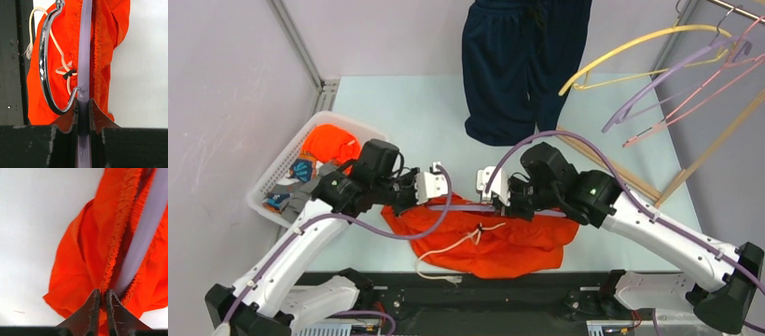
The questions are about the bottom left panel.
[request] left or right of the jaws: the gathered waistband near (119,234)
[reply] Right.
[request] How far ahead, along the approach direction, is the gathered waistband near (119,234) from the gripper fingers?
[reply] About 0.033 m.
